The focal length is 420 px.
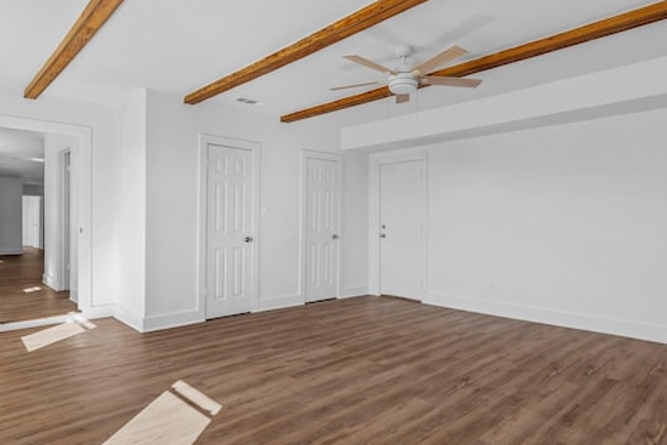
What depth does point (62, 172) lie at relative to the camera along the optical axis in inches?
269

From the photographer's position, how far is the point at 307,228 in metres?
6.35

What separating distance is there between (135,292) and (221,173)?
5.66ft

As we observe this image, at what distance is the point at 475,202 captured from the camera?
585cm

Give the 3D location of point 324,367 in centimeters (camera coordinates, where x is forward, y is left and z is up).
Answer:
(363, 8, -122)

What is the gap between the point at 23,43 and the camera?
3.48 m

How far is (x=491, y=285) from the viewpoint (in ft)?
18.7

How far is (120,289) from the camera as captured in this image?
17.2 feet

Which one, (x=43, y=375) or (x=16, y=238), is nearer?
(x=43, y=375)

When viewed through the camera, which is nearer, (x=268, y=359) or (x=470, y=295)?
(x=268, y=359)

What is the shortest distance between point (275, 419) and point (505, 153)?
14.6ft

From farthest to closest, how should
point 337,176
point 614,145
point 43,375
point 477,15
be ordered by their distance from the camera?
point 337,176
point 614,145
point 43,375
point 477,15

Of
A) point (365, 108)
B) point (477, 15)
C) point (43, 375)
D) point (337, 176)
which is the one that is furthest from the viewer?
point (337, 176)

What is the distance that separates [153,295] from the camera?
4.77m

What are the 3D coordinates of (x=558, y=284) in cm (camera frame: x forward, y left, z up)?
(512, -271, -73)

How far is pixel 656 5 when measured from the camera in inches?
108

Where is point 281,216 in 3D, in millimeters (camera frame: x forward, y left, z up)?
(6034, 743, 87)

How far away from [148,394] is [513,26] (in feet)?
12.2

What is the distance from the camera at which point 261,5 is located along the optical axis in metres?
2.80

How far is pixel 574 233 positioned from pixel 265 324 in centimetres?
380

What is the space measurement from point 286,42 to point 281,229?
308 centimetres

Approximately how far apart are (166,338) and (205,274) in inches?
38.0
